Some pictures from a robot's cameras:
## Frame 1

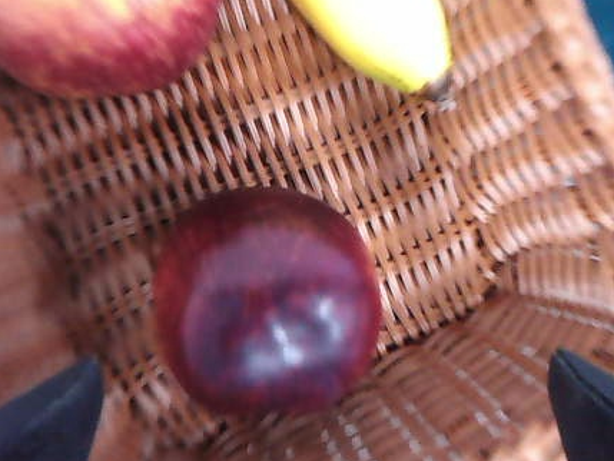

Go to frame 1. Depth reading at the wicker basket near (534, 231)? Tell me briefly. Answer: Roughly 208 millimetres.
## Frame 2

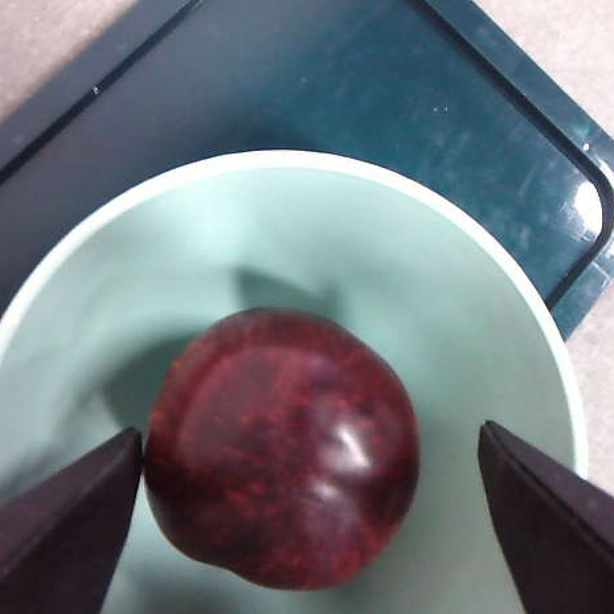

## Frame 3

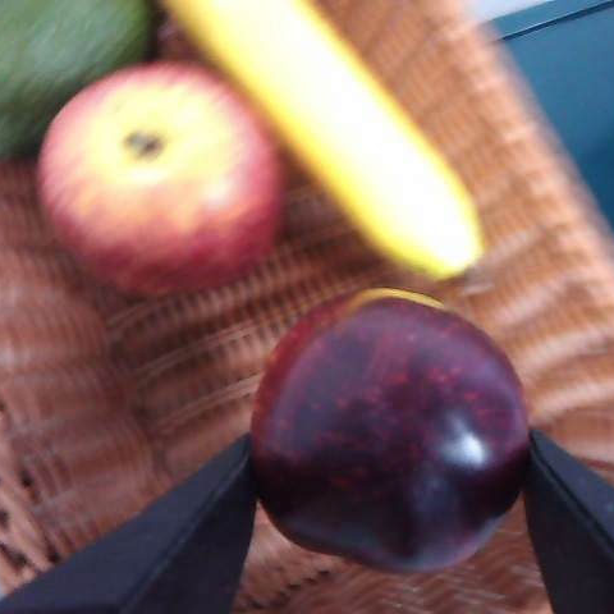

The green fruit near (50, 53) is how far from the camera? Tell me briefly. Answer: 184 millimetres from the camera.
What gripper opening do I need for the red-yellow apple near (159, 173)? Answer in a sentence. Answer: It's about 67 millimetres across.
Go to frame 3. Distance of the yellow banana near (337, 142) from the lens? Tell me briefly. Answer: Roughly 199 millimetres from the viewpoint.
